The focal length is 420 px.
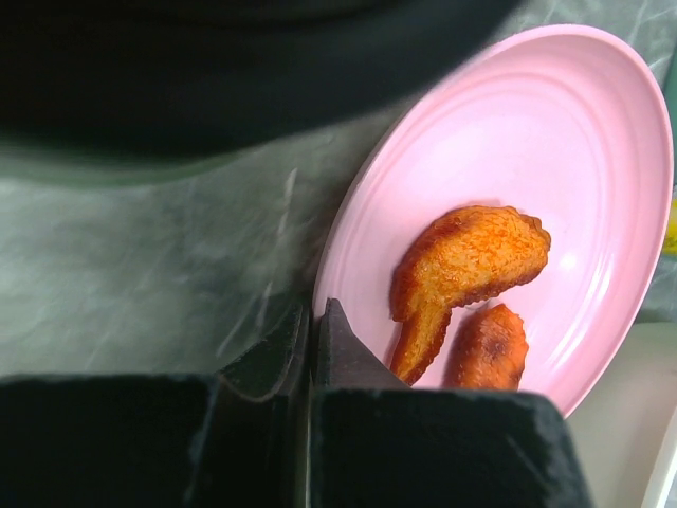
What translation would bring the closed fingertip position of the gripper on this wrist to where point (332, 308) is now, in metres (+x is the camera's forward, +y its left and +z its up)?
(-0.021, -0.005, 0.002)

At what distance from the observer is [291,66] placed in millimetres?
133

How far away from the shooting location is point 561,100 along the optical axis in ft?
0.542

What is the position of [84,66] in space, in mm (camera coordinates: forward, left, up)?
(103, 63, 48)

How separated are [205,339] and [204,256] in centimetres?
2.7

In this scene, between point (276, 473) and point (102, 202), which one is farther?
point (102, 202)

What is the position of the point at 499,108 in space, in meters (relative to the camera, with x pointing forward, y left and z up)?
(0.154, -0.061, 0.056)

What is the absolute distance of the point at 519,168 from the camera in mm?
176

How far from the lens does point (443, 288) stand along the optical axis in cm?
15.5

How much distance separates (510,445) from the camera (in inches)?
1.20

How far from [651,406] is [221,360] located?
21.7cm

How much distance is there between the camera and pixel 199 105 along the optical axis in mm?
120

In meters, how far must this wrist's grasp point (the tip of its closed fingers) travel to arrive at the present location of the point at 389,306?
0.030

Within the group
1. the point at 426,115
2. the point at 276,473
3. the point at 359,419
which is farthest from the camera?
the point at 426,115

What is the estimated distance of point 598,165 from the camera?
0.636 ft

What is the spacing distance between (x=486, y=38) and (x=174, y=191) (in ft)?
0.490

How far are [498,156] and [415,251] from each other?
5.4 cm

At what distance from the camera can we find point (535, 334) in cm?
22.4

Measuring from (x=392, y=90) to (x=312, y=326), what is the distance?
0.316ft

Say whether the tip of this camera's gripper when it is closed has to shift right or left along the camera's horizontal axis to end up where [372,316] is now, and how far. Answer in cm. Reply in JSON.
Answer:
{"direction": "right", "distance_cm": 2.0}

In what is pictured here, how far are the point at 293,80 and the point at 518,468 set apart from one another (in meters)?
0.131

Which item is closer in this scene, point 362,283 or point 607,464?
point 362,283

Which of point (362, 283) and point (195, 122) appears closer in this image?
point (195, 122)

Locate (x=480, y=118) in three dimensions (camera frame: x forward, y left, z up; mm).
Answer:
(152, -53, 51)

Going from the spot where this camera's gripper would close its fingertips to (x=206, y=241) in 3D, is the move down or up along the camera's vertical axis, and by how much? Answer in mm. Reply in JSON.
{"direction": "up", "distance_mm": 22}

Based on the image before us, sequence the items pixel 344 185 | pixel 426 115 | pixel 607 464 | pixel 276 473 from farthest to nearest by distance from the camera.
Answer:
pixel 607 464 → pixel 344 185 → pixel 426 115 → pixel 276 473

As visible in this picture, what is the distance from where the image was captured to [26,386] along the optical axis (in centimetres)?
3.3
